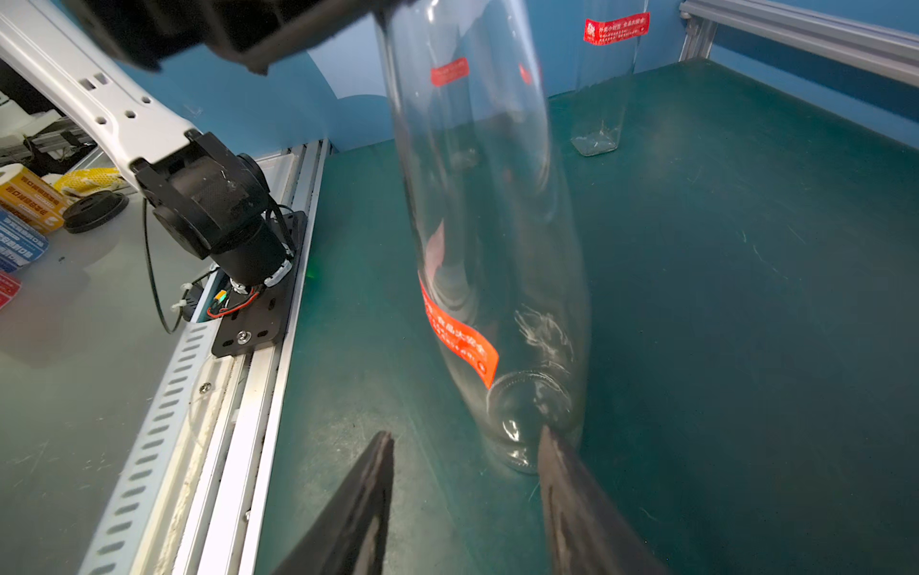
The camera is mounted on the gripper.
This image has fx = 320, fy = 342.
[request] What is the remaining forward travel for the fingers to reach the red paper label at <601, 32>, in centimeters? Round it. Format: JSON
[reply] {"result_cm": 37}
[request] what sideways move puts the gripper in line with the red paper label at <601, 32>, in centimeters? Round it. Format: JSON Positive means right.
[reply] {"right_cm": 15}
